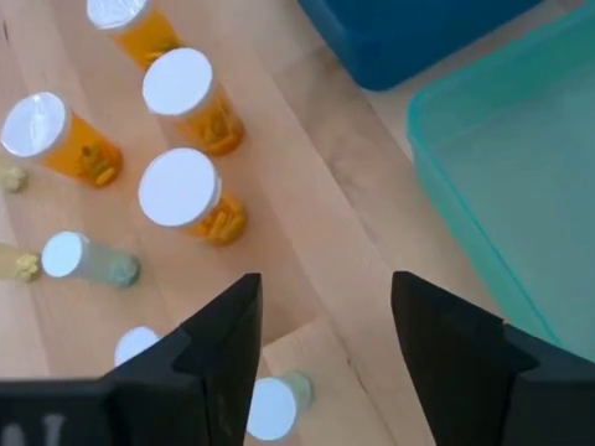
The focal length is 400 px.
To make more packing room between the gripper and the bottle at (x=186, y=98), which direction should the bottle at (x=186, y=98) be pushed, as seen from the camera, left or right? left
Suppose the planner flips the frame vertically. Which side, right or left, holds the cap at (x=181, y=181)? left
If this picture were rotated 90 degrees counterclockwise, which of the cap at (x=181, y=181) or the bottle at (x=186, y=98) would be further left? the bottle
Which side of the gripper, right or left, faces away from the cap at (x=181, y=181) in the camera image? right
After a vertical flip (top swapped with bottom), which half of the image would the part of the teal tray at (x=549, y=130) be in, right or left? right
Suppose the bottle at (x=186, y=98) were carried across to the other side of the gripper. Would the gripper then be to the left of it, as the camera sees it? yes
